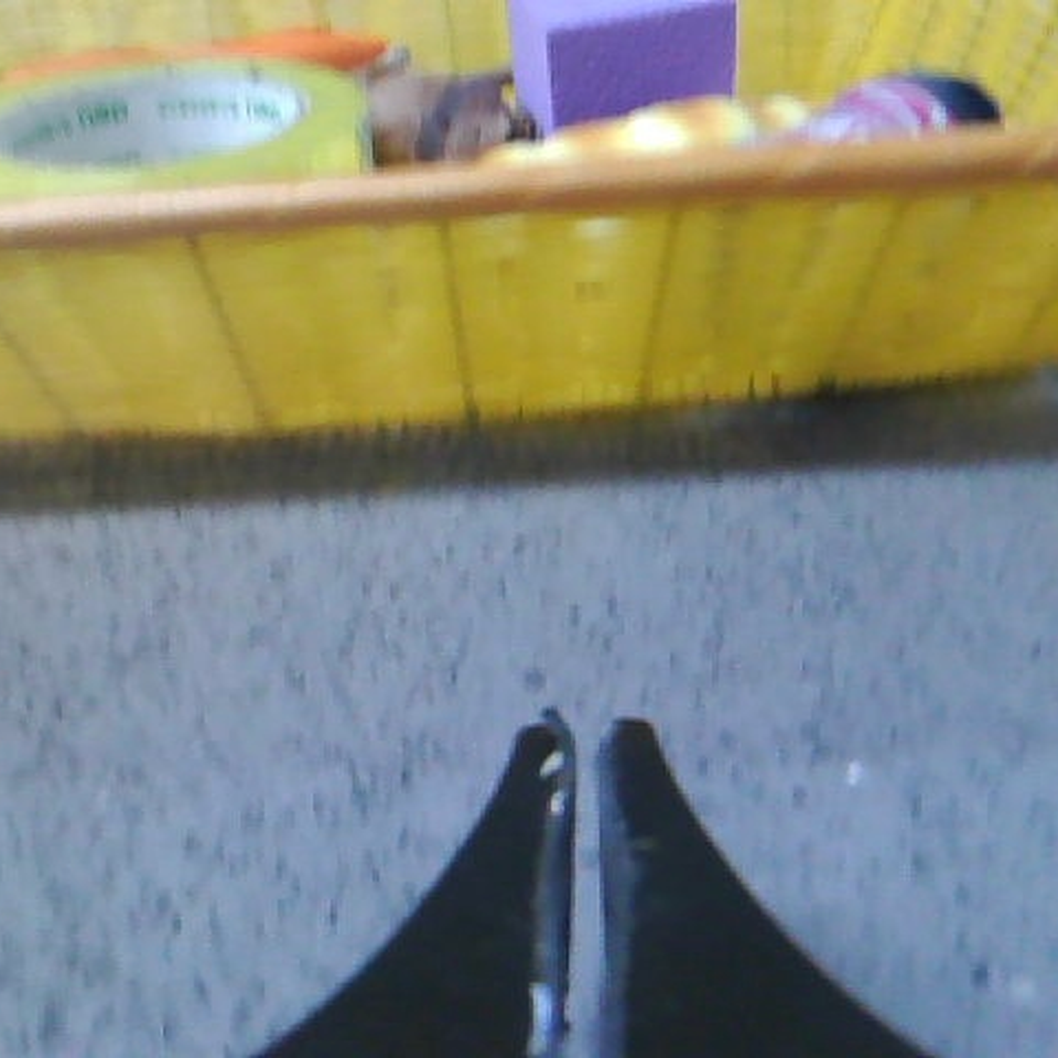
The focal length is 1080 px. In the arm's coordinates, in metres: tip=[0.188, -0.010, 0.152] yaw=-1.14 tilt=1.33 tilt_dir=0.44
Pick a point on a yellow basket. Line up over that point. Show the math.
Yellow basket: at (428, 296)
Spot straight below the gripper: (600, 1026)
Gap right in the image ≈ -0.025 m
Gap up in the image ≈ 0.116 m
Image right, in the arm's axes = (cos(yaw), sin(yaw)) = (cos(-1.14), sin(-1.14)) = (0.418, -0.909)
Image up, in the arm's axes = (-sin(yaw), cos(yaw)) = (0.909, 0.418)
Move = gap right · image right + gap up · image up = -0.025 · (0.418, -0.909) + 0.116 · (0.909, 0.418) = (0.095, 0.071) m
Goal = tip + move = (0.188, -0.010) + (0.095, 0.071) = (0.283, 0.061) m
Distance to move = √(0.095² + 0.071²) = 0.119 m
Already lined up (within 0.02 m)? 0.119 ≥ 0.02, so no
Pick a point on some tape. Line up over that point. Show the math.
Tape: at (190, 122)
Spot straight below the gripper: (600, 1026)
Gap right in the image ≈ -0.106 m
Gap up in the image ≈ 0.249 m
Image right, in the arm's axes = (cos(yaw), sin(yaw)) = (cos(-1.14), sin(-1.14)) = (0.418, -0.909)
Image up, in the arm's axes = (-sin(yaw), cos(yaw)) = (0.909, 0.418)
Move = gap right · image right + gap up · image up = -0.106 · (0.418, -0.909) + 0.249 · (0.909, 0.418) = (0.182, 0.200) m
Goal = tip + move = (0.188, -0.010) + (0.182, 0.200) = (0.370, 0.190) m
Distance to move = √(0.182² + 0.200²) = 0.270 m
Already lined up (within 0.02 m)? 0.270 ≥ 0.02, so no
